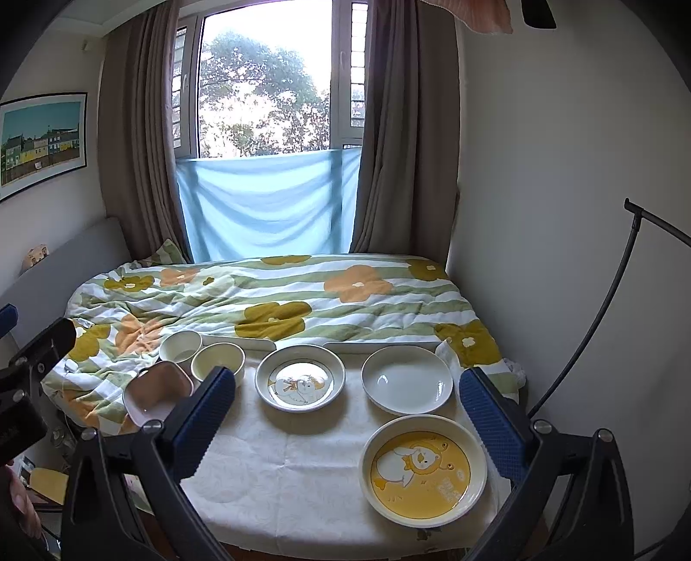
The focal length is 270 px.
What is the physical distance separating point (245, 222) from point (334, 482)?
1.498 m

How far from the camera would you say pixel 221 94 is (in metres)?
1.135

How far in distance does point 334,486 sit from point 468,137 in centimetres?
145.5

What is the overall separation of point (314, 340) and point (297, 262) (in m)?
0.566

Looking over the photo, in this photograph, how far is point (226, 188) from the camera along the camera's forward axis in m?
1.383

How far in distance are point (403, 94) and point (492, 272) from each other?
99.9 cm

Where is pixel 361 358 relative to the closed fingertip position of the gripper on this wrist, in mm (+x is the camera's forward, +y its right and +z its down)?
(417, 32, 98)

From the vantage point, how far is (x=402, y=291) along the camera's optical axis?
112.0 centimetres

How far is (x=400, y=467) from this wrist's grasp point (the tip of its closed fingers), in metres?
0.306

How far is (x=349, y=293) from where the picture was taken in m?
1.099

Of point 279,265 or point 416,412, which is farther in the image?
point 279,265

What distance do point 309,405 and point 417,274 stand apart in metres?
0.940

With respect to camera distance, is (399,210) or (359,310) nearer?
(359,310)

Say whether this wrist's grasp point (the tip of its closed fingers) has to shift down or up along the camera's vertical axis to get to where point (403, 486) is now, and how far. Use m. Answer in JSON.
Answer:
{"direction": "down", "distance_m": 0.237}

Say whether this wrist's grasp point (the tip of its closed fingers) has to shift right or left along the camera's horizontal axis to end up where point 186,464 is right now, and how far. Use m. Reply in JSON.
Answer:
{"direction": "left", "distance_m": 0.053}

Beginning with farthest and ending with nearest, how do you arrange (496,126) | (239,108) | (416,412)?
(239,108), (496,126), (416,412)

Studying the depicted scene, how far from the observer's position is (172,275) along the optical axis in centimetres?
119.5

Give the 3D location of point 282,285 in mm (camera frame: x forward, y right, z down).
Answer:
(1141, -277, -39)

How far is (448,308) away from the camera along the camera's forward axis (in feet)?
3.313

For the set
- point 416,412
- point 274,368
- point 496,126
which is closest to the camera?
point 416,412

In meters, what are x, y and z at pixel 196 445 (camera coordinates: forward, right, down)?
(0.070, -0.052, 0.052)

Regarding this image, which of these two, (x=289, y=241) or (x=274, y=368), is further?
(x=289, y=241)

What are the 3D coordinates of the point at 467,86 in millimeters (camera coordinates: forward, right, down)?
(923, 610, -1050)

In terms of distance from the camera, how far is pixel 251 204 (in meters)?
1.453

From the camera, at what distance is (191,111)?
1.121m

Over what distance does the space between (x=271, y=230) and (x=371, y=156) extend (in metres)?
0.733

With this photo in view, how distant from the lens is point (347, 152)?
1.371 meters
